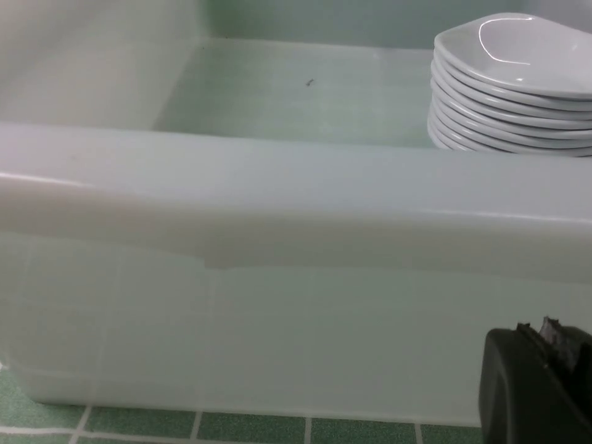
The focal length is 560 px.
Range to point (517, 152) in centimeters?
33.7
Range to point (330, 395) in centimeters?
21.9
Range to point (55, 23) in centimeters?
29.1
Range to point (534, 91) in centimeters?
31.2
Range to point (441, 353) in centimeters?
18.6
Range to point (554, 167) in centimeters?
14.3
